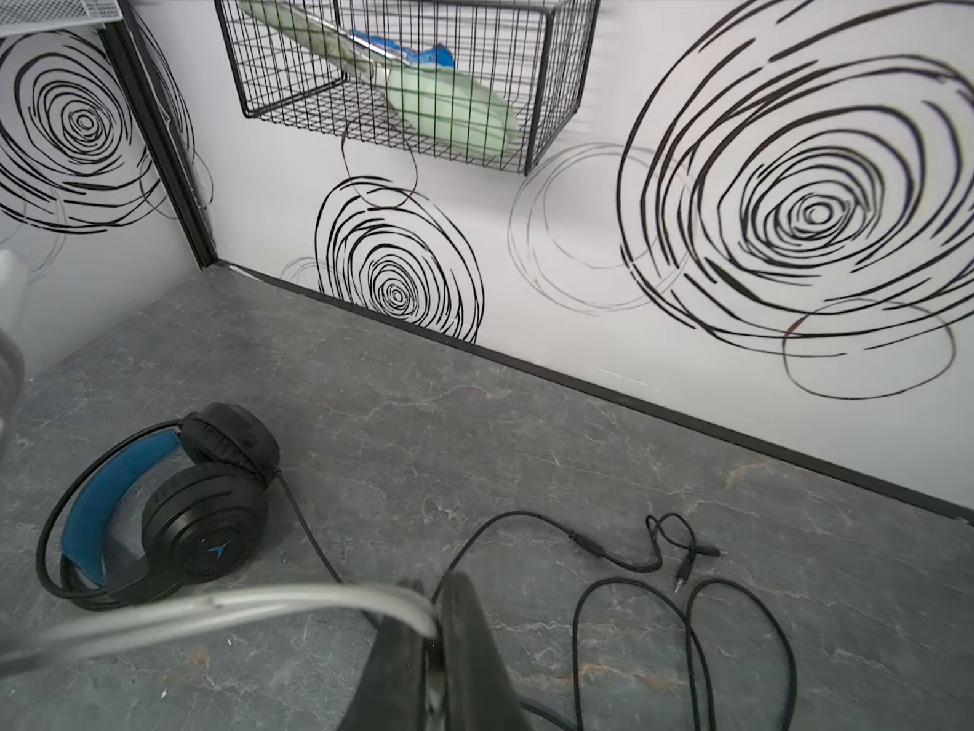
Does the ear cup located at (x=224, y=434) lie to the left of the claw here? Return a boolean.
true
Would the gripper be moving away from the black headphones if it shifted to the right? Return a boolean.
true
